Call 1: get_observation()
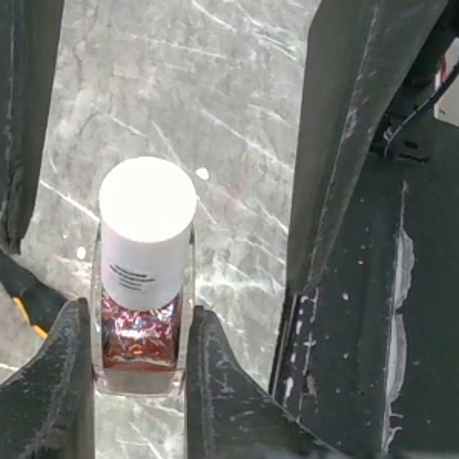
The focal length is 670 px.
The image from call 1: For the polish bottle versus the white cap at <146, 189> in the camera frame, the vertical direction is down.
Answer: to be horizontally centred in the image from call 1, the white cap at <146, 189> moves right.
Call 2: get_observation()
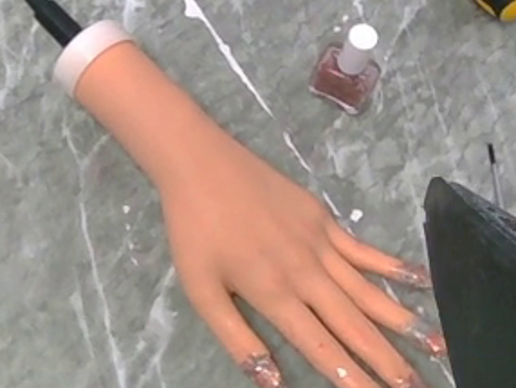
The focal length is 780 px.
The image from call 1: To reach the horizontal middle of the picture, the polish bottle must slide right.
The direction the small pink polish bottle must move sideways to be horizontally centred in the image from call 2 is left.
